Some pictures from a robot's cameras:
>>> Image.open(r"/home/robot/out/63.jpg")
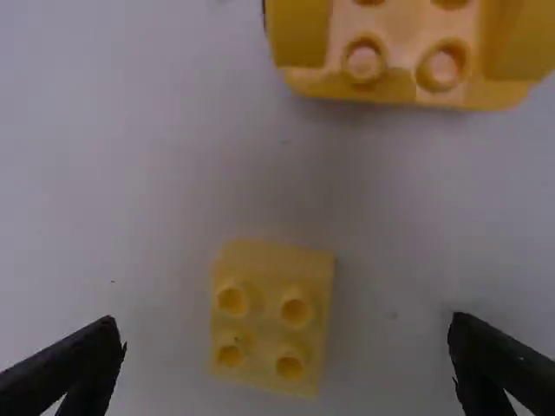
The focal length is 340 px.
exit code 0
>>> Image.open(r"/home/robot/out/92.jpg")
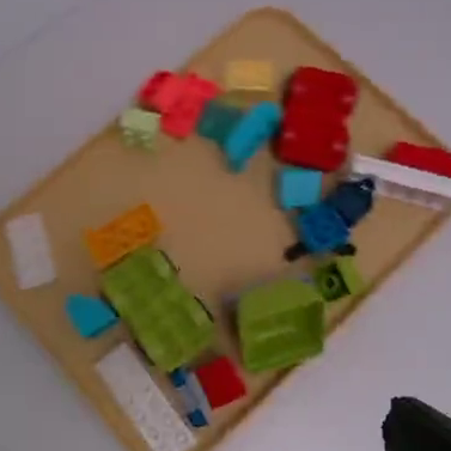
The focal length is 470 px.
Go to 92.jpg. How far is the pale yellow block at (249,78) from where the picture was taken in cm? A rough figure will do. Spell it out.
forty-three centimetres
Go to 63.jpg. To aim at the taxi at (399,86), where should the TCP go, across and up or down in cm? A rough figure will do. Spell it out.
right: two centimetres and up: seven centimetres
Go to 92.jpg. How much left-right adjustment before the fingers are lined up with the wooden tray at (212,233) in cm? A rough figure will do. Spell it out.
right: five centimetres
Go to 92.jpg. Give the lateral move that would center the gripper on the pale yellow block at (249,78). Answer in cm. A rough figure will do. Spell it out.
right: eight centimetres
